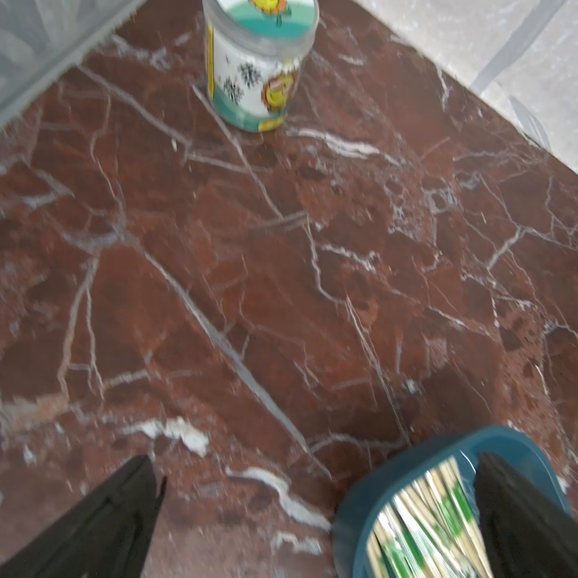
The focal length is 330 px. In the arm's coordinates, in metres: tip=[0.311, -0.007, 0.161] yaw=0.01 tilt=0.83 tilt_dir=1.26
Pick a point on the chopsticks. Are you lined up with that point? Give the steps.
Chopsticks: at (422, 521)
Spot straight below the gripper: (244, 428)
Error right in the image: about 0.134 m
Error up in the image: about -0.064 m
Image right, in the arm's axes = (cos(yaw), sin(yaw)) = (cos(0.01), sin(0.01)) = (1.000, 0.010)
Image up, in the arm's axes = (-sin(yaw), cos(yaw)) = (-0.010, 1.000)
Move = error right * image right + error up * image up = 0.134 * (1.000, 0.010) + (-0.064) * (-0.010, 1.000) = (0.135, -0.063) m
Goal = tip + move = (0.311, -0.007) + (0.135, -0.063) = (0.446, -0.070) m
Distance to move = sqrt(0.135^2 + (-0.063)^2) = 0.149 m
Lined up (within 0.02 m)? 0.149 >= 0.02, so no
